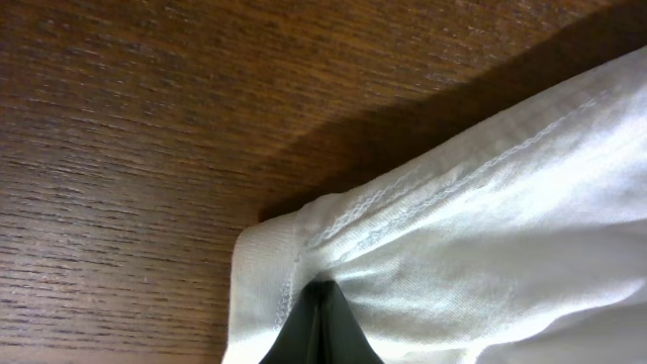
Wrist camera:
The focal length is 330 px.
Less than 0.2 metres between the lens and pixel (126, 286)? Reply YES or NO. YES
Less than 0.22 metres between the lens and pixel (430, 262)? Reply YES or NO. YES
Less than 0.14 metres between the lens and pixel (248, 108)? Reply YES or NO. YES
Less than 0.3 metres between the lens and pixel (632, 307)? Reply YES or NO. YES
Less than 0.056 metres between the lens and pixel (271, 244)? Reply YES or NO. NO
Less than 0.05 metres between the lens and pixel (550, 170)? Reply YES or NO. NO
